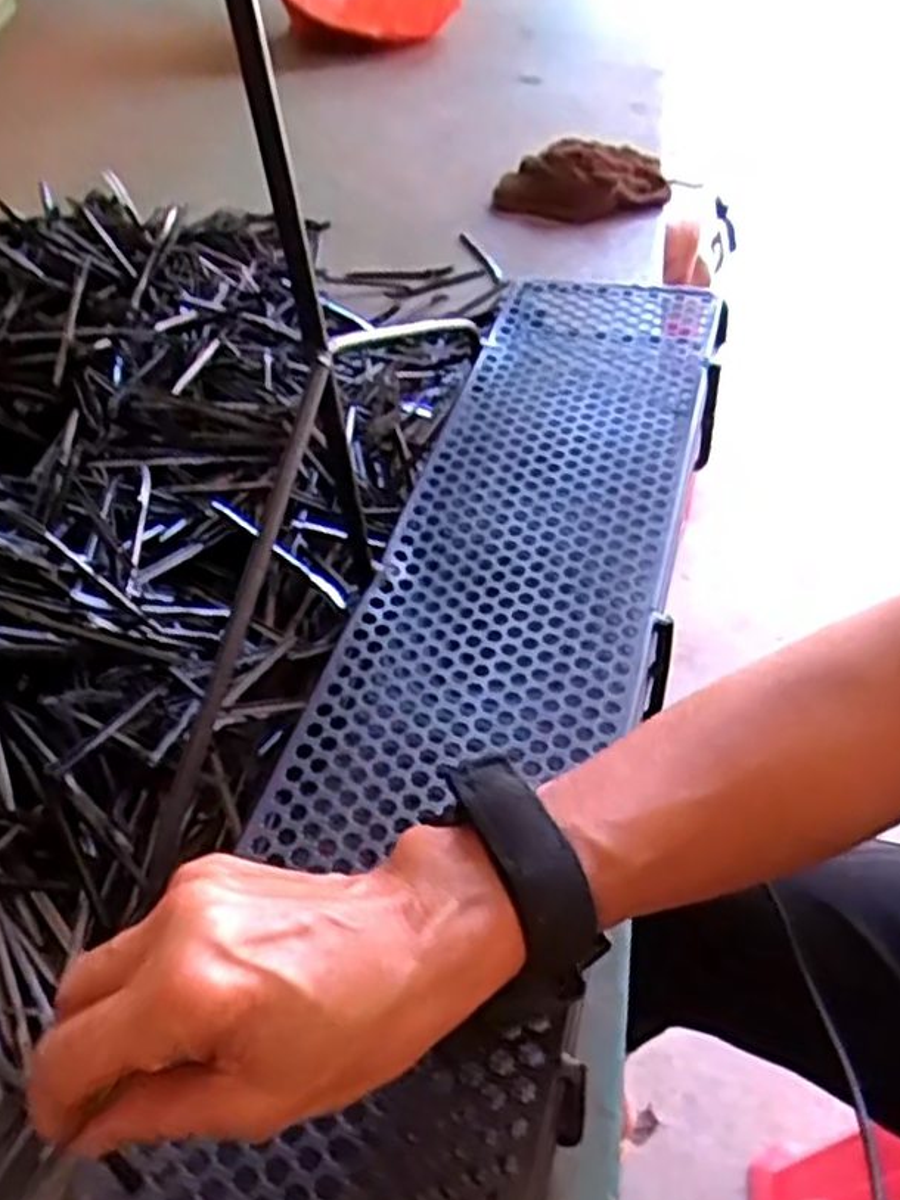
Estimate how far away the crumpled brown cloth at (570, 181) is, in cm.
88.7
